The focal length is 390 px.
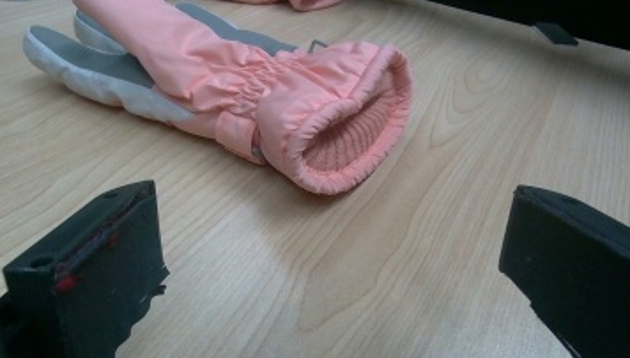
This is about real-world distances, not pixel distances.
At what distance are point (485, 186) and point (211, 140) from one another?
0.140 metres

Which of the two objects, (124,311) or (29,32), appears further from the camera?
(29,32)

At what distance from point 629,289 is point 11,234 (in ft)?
0.621

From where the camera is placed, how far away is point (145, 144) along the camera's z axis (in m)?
0.194

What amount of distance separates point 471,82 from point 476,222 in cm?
13.8

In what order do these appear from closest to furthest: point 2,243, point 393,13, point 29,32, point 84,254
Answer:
point 84,254
point 2,243
point 29,32
point 393,13

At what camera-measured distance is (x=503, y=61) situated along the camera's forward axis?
30.7 centimetres

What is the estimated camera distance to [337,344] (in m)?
0.125

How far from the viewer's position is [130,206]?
0.263 ft

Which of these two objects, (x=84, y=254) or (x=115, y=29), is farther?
(x=115, y=29)

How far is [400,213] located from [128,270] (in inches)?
4.83

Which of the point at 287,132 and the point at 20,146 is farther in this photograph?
the point at 20,146

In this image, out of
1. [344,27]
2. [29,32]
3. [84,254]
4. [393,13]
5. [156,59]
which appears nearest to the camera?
[84,254]

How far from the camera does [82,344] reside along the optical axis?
0.062 m

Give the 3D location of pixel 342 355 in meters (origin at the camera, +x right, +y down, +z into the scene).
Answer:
(0.009, 0.057, 0.123)

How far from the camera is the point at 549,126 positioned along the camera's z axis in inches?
9.43

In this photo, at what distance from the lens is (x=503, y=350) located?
13.0cm

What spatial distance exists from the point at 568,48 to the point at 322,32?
0.209m

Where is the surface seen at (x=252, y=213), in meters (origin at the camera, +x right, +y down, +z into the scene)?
(-0.027, 0.015, 0.165)

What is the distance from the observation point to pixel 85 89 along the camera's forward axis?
0.675 feet

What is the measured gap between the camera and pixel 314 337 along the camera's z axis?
0.126 meters

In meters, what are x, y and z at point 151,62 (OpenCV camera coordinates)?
(-0.080, -0.057, 0.184)

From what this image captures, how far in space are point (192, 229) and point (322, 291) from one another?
59mm
